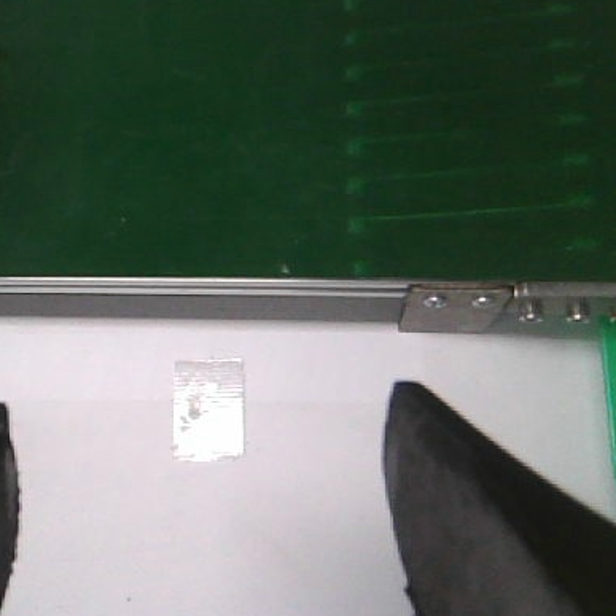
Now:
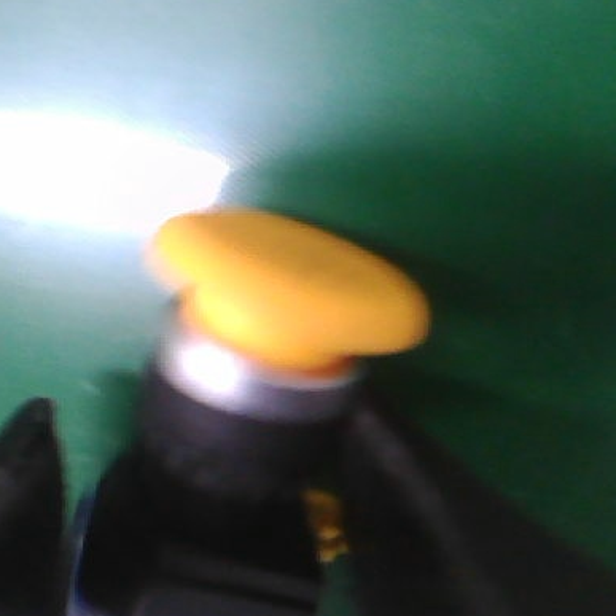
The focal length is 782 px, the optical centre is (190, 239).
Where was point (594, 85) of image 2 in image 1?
out of view
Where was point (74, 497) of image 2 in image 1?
on the gripper
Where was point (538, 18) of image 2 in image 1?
out of view
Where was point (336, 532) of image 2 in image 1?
on the gripper
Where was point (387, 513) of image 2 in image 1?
on the gripper
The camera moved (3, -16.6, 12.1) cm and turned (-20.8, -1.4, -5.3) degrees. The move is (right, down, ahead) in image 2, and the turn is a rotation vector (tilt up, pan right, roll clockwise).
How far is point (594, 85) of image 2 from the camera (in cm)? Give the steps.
Same point in image 1: out of view, so can't triangulate
Depth ≈ 12.7 cm
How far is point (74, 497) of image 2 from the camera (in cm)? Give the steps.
Same point in image 1: it moves with the camera, so can't triangulate
Depth ≈ 10.2 cm
